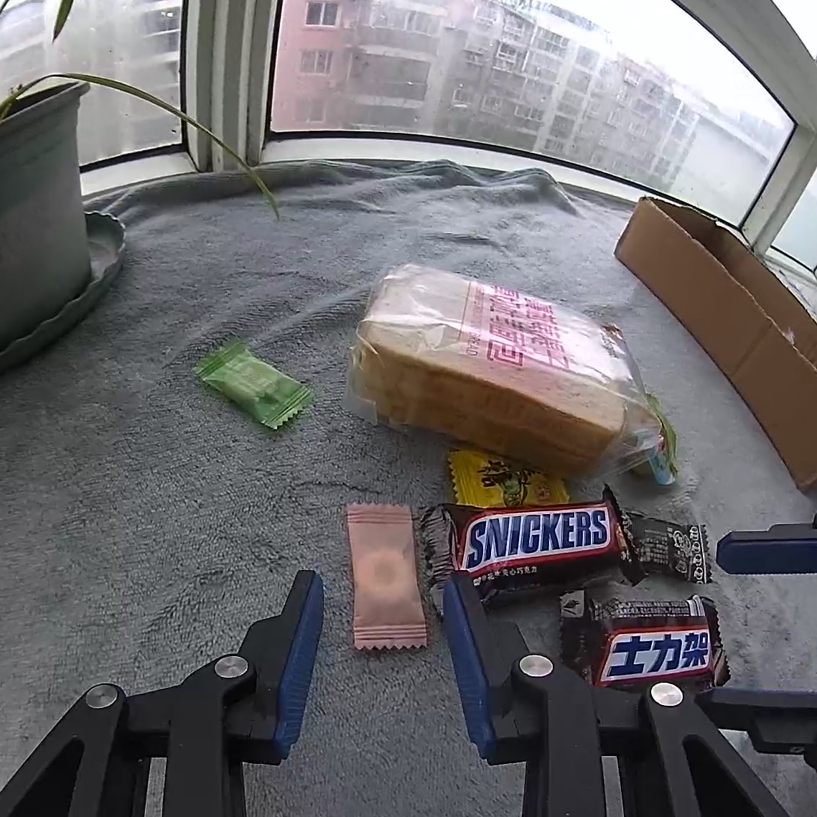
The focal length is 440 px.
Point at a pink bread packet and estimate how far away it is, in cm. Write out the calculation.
Location: (385, 596)
Edges: (353, 577), (415, 573)
Apparent span = sqrt((415 - 353)^2 + (577 - 573)^2) = 62 px
Actual span: about 1.9 cm
Depth = focal length * actual span / apparent span = 440 * 1.9 / 62 = 13.5 cm
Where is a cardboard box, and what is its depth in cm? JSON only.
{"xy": [713, 265], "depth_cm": 21.7}
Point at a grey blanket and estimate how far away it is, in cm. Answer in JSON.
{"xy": [110, 522], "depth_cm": 12.7}
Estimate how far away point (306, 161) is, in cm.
27.4
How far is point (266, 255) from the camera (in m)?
0.215
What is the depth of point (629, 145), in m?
0.368
